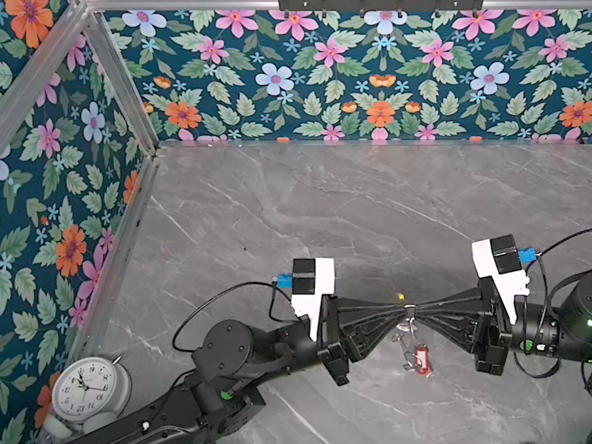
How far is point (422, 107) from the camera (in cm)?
119.1
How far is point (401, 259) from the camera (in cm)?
102.3
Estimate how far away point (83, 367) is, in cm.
83.6
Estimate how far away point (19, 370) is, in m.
0.807
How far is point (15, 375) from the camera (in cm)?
79.8
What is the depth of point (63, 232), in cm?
92.9
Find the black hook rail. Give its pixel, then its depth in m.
(403, 2), 0.933 m
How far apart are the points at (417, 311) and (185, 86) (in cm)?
83.6
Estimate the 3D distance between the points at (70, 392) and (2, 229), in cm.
29.4
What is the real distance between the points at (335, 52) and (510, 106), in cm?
45.8
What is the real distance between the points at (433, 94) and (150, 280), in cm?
75.7
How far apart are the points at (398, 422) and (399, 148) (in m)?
0.647
